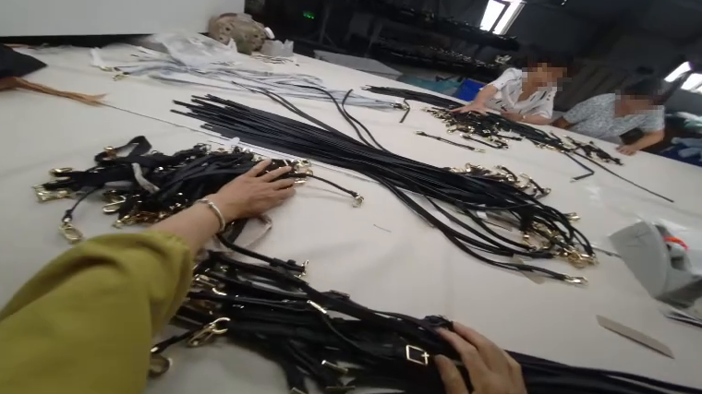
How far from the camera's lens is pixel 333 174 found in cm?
64.5

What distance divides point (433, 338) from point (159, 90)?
101.5cm

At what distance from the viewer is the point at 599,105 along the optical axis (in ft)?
5.388

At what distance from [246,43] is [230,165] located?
1.325 metres

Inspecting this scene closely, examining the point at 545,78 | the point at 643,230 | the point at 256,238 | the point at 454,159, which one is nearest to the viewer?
the point at 256,238

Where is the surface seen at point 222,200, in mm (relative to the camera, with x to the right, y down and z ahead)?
(-190, 6, 432)

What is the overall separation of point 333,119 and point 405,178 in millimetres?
404

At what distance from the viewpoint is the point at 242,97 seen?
890 mm

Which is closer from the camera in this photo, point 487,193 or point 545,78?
point 487,193

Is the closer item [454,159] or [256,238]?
[256,238]

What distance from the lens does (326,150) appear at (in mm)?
724

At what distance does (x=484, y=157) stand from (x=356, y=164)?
0.522 m

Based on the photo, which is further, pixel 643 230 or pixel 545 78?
pixel 545 78

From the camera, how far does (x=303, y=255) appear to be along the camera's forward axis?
1.527 feet

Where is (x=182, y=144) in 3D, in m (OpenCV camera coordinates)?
(-0.369, -0.155, 0.618)

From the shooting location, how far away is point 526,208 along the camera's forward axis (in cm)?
67.9

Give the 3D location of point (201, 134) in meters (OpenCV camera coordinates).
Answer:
(-0.359, -0.199, 0.673)

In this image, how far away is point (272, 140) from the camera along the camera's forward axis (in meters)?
0.716

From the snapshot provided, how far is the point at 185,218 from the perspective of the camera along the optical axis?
358 mm

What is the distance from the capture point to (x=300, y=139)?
74.8 centimetres

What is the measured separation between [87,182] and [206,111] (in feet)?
1.342

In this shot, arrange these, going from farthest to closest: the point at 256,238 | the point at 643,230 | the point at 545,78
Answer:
1. the point at 545,78
2. the point at 643,230
3. the point at 256,238

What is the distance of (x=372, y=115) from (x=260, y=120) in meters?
0.429
